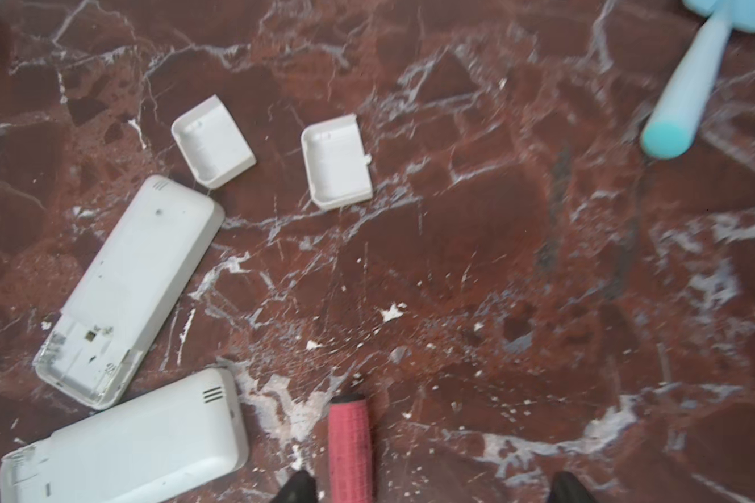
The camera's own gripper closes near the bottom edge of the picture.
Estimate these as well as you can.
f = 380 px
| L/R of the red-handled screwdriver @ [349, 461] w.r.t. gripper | left |
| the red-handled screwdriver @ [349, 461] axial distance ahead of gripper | 7.2 cm |
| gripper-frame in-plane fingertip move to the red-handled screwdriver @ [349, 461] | left 3.8 cm, down 8.1 cm |
